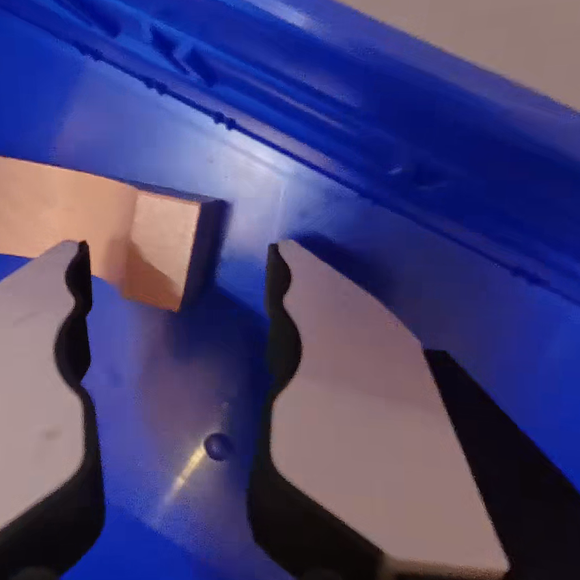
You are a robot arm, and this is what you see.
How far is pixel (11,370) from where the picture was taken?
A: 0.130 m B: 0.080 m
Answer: B
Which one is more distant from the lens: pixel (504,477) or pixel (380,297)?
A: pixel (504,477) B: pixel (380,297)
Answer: B
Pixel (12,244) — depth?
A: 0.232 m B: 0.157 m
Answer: B
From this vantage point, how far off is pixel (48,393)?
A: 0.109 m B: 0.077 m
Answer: B
